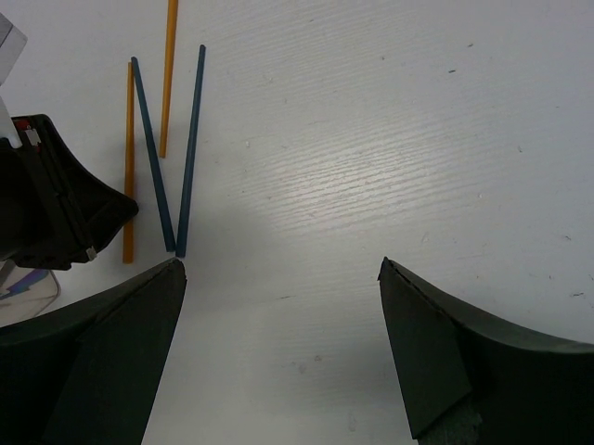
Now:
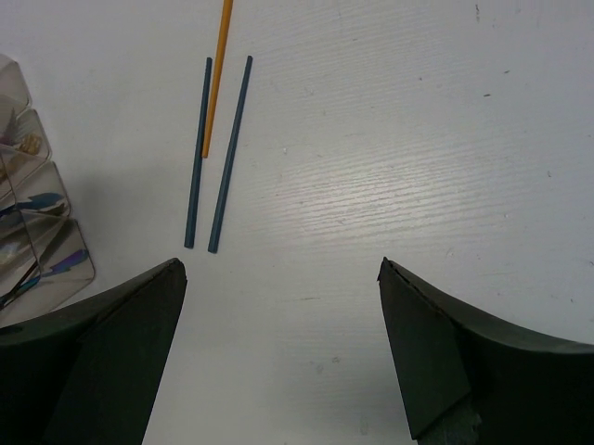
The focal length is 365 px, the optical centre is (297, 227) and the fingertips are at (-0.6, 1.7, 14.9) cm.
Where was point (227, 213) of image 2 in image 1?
[192, 216]
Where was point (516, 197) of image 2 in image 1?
[488, 175]
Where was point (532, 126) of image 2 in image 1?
[500, 100]
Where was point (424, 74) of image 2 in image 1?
[386, 53]
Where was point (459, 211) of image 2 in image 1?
[432, 195]
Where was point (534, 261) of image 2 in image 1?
[510, 241]
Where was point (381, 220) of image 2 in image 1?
[353, 209]
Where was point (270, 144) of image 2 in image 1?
[232, 138]
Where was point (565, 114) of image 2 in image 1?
[533, 86]
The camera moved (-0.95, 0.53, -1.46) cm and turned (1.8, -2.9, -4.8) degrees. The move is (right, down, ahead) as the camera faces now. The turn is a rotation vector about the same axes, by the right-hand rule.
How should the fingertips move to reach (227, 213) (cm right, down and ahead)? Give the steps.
In image 1: (192, 216)
Lens distortion: small
Corrected for the turn = (192, 216) rotated by (-1.8, 2.9, 4.8) degrees = (213, 220)
Disparity in x = 213 - 227 = -14 px
Pixels from centre = 213 - 297 = -84 px
Depth = (focal length · move right - pixels from centre · move ahead) / disparity = (365 · (-0.95) - (-84) · (-1.46)) / (-14) = (-346.75 - 122.64) / (-14) = -469.39 / (-14) = 33.5 cm
Right of the camera = (x - centre x) · depth / focal length = (227 - 297) · 33.5 / 365 = -6.4 cm
Down from the camera = (y - centre y) · depth / focal length = (213 - 227) · 33.5 / 365 = -1.3 cm
From the fingertips = (right, down, depth) - fingertips = (-6.4, -1.3, 33.5) - (-0.6, 1.7, 14.9) = (-5.8, -3.0, 18.6) cm
If I closed now, would that point be between the fingertips? no
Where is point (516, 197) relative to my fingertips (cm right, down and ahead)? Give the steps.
In image 1: (488, 175)
Lens distortion: small
Corrected for the turn = (488, 175) rotated by (-1.8, 2.9, 4.8) degrees = (515, 203)
Disparity in y = 203 - 197 = 6 px, too small to triangulate
Depth ≈ 25.9 cm
Right of the camera ≈ 15.8 cm
Down from the camera ≈ -2.2 cm
From the fingertips = (right, down, depth) - fingertips = (15.8, -2.2, 25.9) - (-0.6, 1.7, 14.9) = (16.4, -3.9, 11.0) cm
If I closed now, would that point be between the fingertips? no
